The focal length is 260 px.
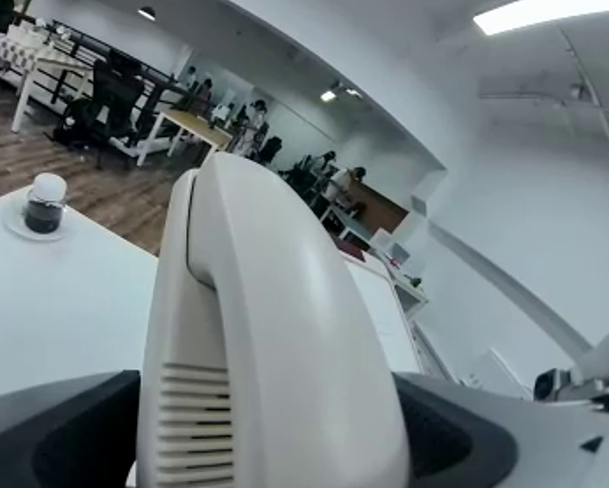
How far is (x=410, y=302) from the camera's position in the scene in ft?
10.075

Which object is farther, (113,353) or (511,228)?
(511,228)

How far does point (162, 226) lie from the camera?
80.10 inches

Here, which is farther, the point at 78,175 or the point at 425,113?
the point at 425,113

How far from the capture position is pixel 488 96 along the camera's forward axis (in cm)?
275.7

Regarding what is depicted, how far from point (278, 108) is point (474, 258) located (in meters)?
4.889

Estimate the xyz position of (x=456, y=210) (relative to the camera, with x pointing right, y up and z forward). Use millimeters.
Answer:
(1844, 403, 3068)

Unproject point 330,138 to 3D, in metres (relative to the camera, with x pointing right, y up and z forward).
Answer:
(0.625, 2.439, 5.986)

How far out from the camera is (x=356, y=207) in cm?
550.4

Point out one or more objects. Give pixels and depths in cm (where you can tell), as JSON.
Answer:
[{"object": "handset", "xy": [264, 388]}, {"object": "cup", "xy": [44, 208], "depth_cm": 35.3}]

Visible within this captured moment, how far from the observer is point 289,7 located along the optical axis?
91.39 inches

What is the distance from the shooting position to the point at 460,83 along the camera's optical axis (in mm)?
2905

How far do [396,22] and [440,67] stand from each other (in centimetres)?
75.8

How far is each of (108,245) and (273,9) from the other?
10.132ft

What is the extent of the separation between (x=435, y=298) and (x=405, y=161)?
2889mm

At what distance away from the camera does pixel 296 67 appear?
5.428 meters

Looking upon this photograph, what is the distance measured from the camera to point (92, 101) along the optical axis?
1.775m

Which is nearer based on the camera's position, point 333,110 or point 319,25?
point 319,25
